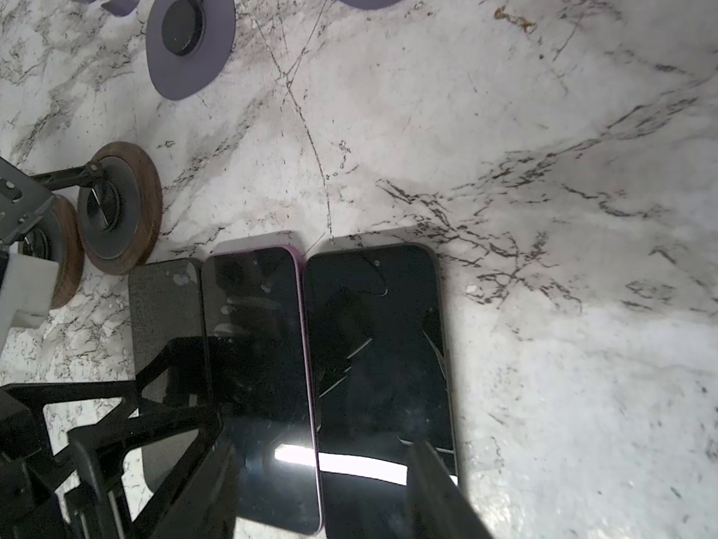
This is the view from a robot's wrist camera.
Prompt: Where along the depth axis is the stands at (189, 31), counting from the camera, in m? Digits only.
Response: 0.229

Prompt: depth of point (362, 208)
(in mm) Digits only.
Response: 197

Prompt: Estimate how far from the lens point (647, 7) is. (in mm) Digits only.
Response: 151

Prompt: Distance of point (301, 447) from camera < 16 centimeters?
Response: No.

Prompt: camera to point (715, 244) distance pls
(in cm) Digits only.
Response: 14.8

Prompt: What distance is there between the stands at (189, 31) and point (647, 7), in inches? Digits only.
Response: 9.3

